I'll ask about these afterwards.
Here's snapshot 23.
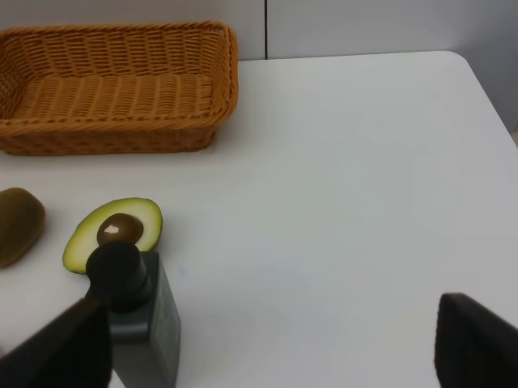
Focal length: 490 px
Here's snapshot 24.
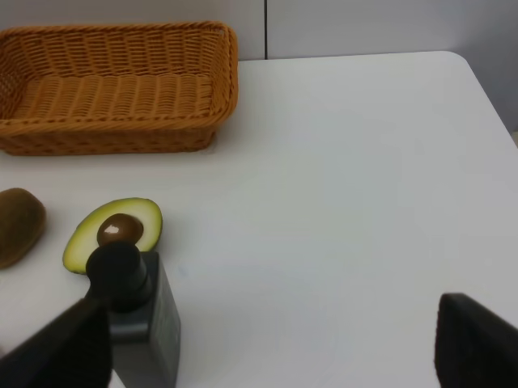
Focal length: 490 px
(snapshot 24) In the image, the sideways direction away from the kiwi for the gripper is right.
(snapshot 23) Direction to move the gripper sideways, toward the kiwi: left.
